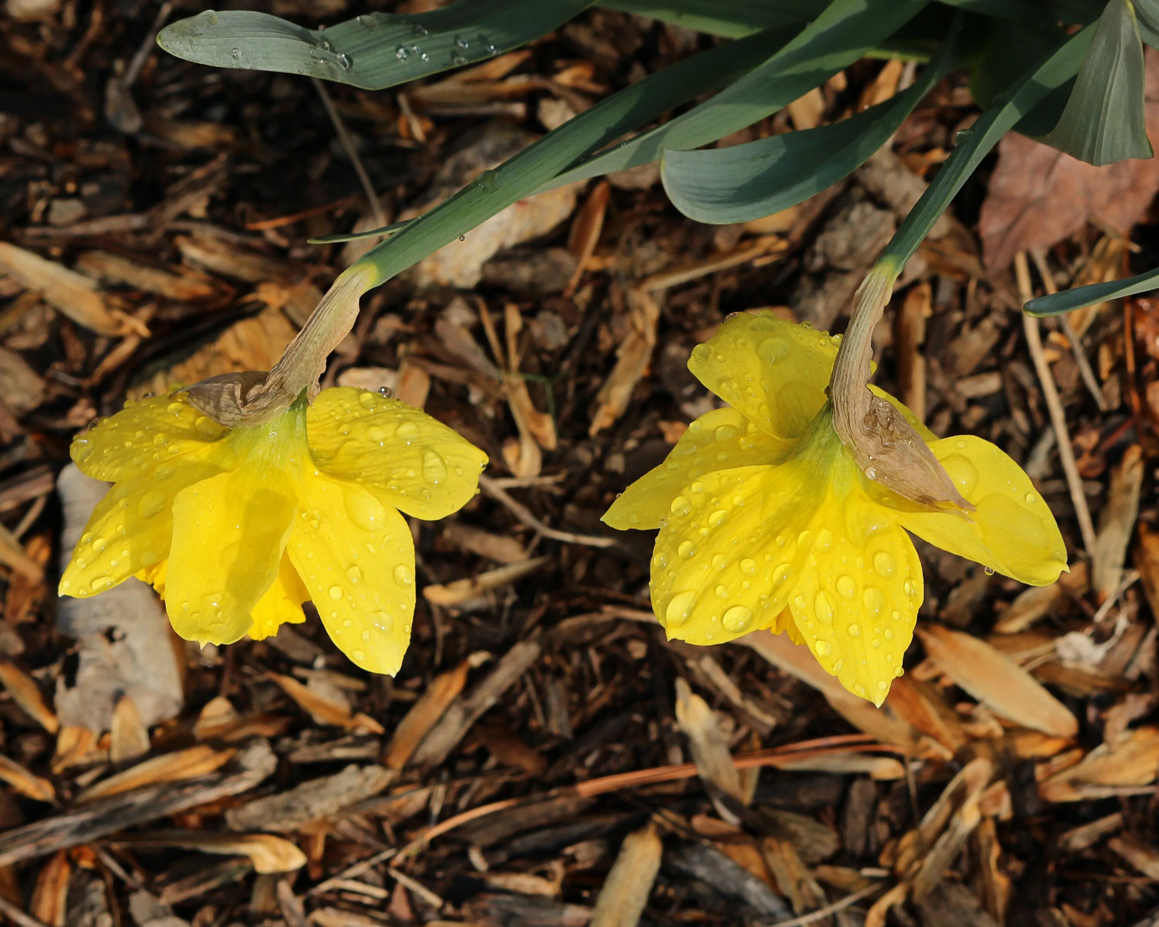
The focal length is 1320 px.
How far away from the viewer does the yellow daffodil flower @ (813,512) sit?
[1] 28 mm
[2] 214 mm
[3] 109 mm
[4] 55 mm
[2] 214 mm
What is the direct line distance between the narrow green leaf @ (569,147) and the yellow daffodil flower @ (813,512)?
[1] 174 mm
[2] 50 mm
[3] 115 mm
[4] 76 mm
[4] 76 mm
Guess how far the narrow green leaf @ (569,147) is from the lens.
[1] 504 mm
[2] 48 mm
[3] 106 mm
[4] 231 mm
[4] 231 mm
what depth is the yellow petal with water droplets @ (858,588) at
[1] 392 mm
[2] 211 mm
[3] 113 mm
[2] 211 mm
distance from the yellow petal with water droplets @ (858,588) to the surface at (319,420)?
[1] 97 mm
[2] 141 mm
[1] 97 mm
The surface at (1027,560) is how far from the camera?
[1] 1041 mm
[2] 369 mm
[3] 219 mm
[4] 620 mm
[3] 219 mm
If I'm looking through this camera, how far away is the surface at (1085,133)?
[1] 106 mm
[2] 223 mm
[2] 223 mm
